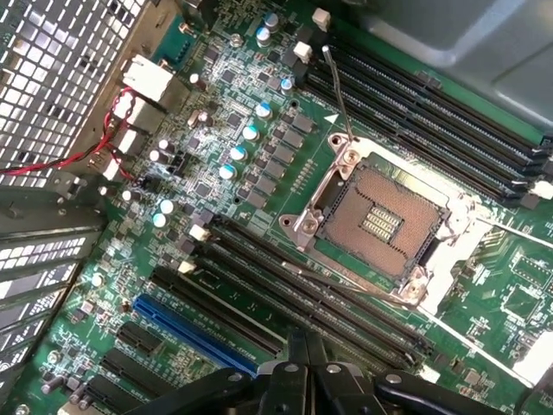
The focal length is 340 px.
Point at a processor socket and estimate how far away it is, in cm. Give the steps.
Position in the image: (378, 220)
Endpoints: (337, 197), (425, 248)
Apparent size = sqrt((425 - 337)^2 + (248 - 197)^2) = 102 px
Actual size ≈ 5.9 cm
Distance = focal length * actual size / apparent size = 340 * 5.9 / 102 = 19.7 cm
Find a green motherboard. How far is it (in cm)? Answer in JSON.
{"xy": [496, 309], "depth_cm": 19.5}
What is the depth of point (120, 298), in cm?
21.4
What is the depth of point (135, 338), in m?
0.203
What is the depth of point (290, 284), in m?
0.199
